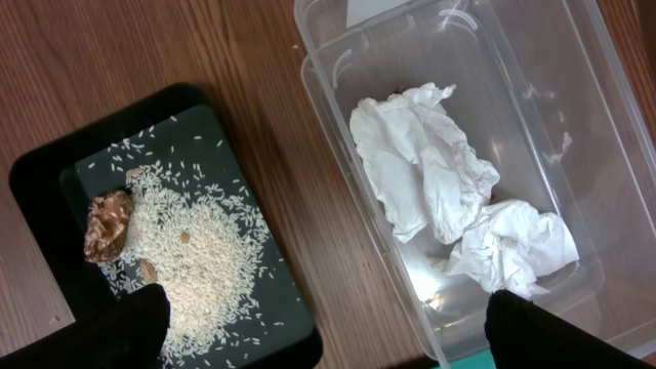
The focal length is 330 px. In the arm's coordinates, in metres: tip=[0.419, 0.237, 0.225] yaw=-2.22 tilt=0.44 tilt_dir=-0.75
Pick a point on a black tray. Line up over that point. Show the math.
Black tray: at (55, 183)
Spot straight below the gripper: (317, 215)
Error right in the image ~ -0.248 m
Error up in the image ~ 0.029 m
Image right, in the arm's axes = (cos(yaw), sin(yaw)) = (cos(-2.22), sin(-2.22)) = (-0.605, -0.797)
Image up, in the arm's axes = (-sin(yaw), cos(yaw)) = (0.797, -0.605)
Move = error right * image right + error up * image up = -0.248 * (-0.605, -0.797) + 0.029 * (0.797, -0.605) = (0.173, 0.180) m
Target = tip + move = (0.419, 0.237) + (0.173, 0.180) = (0.592, 0.417) m
Distance to move = sqrt(0.173**2 + 0.180**2) = 0.250 m
Lined up before moving (within 0.02 m)? 0.250 >= 0.02, so no
